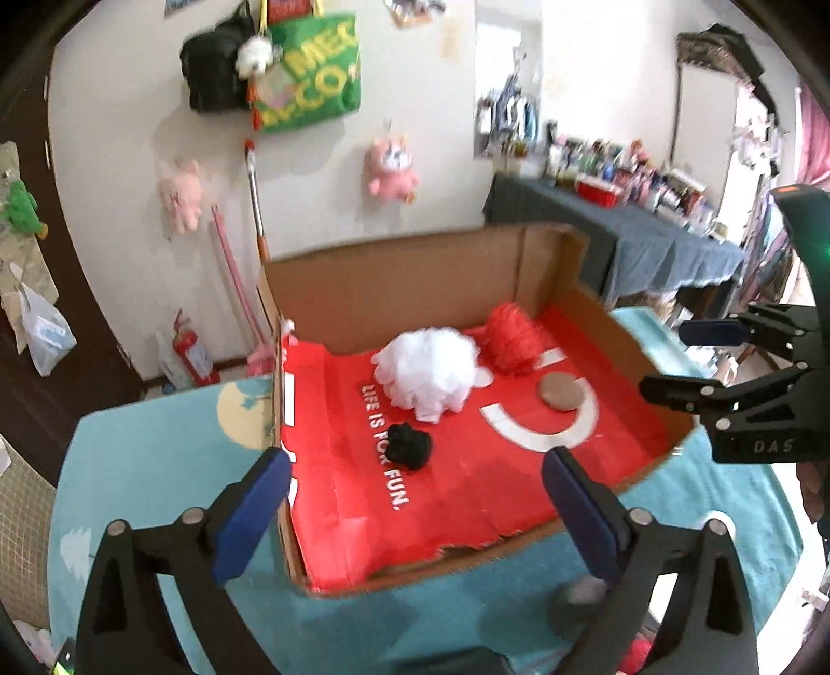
(1) Between the red knitted ball seen at (511, 334) and the small black ball seen at (410, 448), which is tinier in actual size?
Solution: The small black ball
(2) Reply with right or left: which side of the red knitted ball seen at (511, 334) is the cardboard box seen at (350, 298) on in the image?
Solution: Left
(3) Looking at the red knitted ball seen at (511, 334), would the teal cloth seen at (428, 619) have to come closer to the camera or go farther from it to end up there?
Solution: Farther
